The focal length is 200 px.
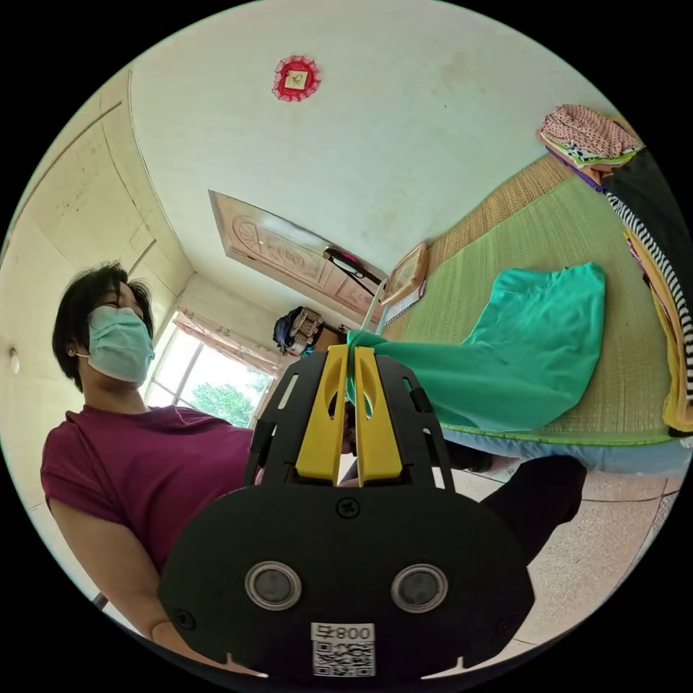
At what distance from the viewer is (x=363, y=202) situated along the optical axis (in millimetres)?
865

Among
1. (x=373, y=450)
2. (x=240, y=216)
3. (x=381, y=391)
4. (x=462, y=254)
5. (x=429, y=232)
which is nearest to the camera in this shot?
(x=373, y=450)

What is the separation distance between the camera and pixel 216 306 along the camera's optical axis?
8.762 feet

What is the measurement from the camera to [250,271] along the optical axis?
1.999 metres

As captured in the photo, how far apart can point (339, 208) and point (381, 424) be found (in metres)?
1.202

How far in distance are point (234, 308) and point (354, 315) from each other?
1.929m

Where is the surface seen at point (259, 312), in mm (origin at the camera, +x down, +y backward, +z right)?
(-623, -2911, -1373)

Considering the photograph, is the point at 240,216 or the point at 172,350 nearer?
the point at 240,216

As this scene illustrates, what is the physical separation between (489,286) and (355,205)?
815mm

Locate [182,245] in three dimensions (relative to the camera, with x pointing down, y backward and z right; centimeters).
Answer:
(-142.0, -193.5, -221.7)

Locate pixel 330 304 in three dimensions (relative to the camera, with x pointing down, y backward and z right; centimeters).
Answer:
(-51.8, -212.5, -19.2)

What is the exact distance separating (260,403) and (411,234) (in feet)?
9.823

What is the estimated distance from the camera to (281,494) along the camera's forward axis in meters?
0.046

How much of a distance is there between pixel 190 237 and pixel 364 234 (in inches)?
83.30

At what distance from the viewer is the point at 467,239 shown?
0.626 m

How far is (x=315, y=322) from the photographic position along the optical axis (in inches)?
90.33

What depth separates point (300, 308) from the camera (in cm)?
223.7

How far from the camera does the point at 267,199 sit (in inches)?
40.80

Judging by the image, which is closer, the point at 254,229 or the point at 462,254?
the point at 462,254

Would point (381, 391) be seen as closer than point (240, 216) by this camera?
Yes

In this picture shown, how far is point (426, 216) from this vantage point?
799mm

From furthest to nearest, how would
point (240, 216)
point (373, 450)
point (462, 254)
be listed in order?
1. point (240, 216)
2. point (462, 254)
3. point (373, 450)

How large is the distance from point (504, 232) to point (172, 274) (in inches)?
134.45
